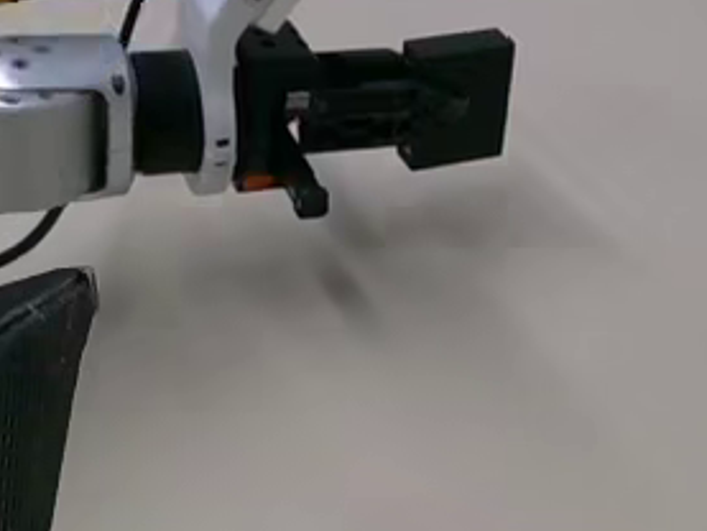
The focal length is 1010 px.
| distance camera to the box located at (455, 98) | 0.404 m. |
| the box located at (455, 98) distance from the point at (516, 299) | 0.086 m. |
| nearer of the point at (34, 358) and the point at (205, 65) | The point at (34, 358). |
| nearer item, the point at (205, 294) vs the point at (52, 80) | The point at (52, 80). |
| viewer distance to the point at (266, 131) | 0.378 m. |
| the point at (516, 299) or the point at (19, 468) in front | The point at (19, 468). |
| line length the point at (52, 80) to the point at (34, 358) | 0.281 m. |
